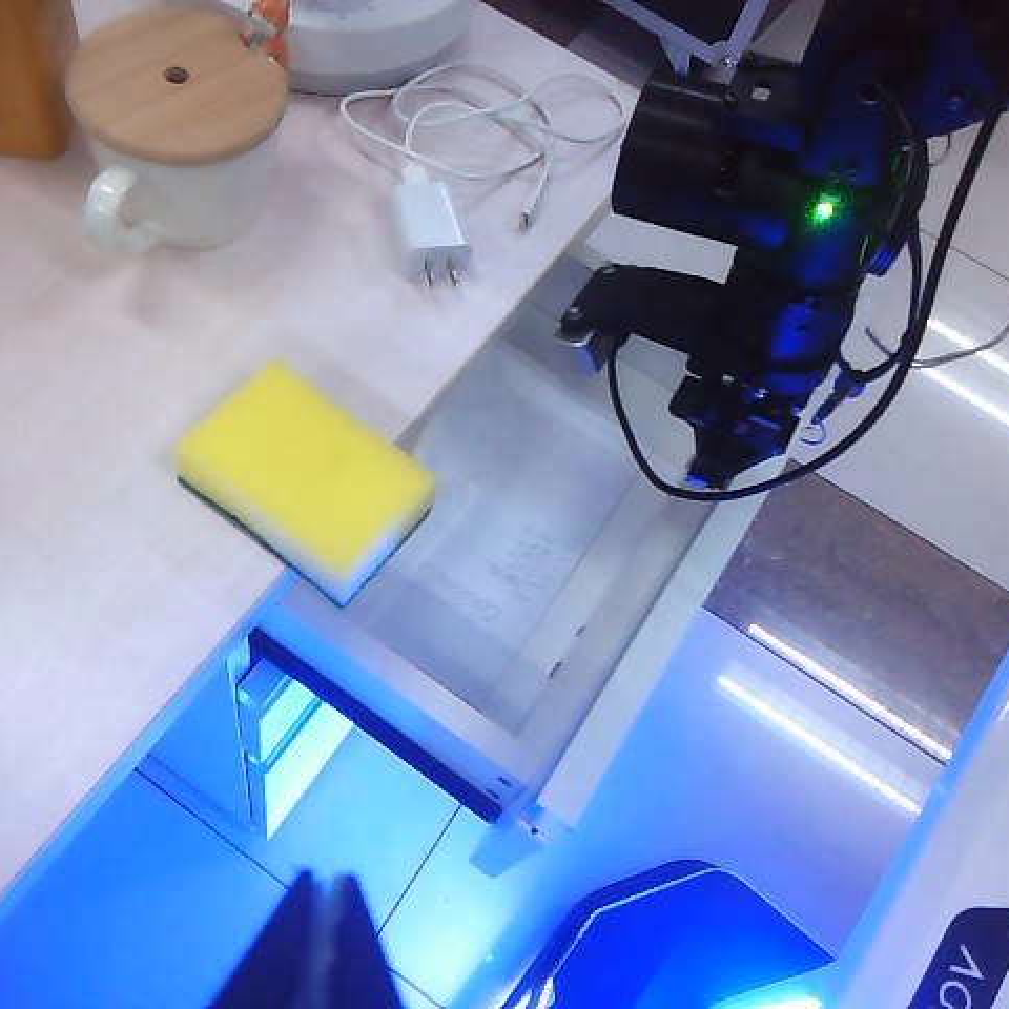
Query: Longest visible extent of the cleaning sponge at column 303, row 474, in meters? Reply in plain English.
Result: The actual length of the cleaning sponge at column 303, row 474 is close to 0.107 m.
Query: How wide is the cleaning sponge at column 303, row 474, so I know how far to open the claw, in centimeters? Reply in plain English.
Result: In reality, the cleaning sponge at column 303, row 474 is 7.2 cm wide.
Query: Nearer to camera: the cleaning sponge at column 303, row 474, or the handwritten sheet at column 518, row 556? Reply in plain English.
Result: When the cleaning sponge at column 303, row 474 and the handwritten sheet at column 518, row 556 are compared by distance to the camera, the closer is the cleaning sponge.
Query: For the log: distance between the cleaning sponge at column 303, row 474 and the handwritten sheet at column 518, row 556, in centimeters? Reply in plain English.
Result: The cleaning sponge at column 303, row 474 and the handwritten sheet at column 518, row 556 are 25.5 cm apart.
